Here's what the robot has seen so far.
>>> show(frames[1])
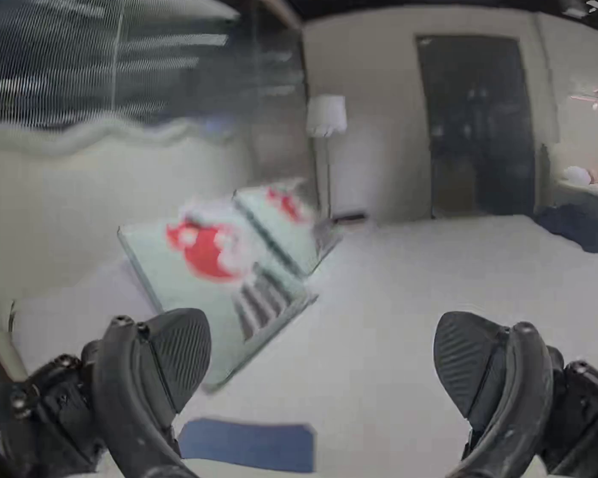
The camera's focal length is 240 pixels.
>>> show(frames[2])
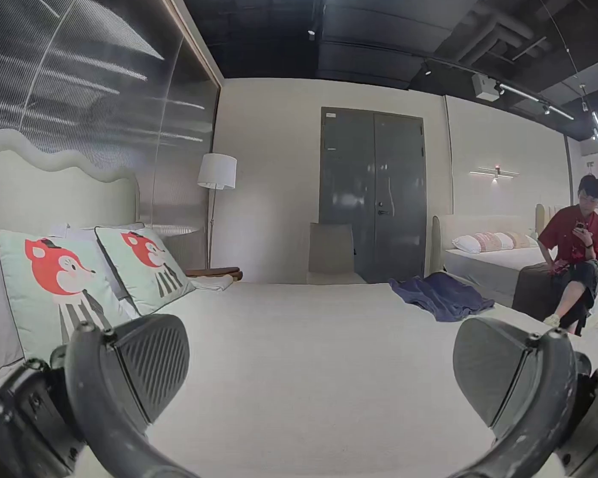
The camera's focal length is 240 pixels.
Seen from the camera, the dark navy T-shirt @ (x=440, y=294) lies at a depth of 3.3 feet.
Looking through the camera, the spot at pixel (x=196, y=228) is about 8.5 feet away.
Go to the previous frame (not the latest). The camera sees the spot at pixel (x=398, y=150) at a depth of 8.2 feet.
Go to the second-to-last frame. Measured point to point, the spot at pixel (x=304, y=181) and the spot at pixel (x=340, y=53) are 5.5 feet apart.
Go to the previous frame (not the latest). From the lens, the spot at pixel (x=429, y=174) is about 8.0 feet away.
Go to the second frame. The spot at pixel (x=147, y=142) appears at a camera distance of 5.0 feet.
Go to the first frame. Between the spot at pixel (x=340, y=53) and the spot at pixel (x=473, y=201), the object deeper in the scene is the spot at pixel (x=340, y=53).
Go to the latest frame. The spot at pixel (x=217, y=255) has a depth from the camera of 9.5 feet.
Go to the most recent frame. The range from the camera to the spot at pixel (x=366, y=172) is 9.5 feet.
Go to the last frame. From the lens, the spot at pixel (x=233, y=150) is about 9.3 feet away.
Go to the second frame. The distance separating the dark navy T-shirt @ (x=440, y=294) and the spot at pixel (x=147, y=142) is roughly 6.9 feet.
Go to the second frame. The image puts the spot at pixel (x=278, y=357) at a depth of 2.1 feet.
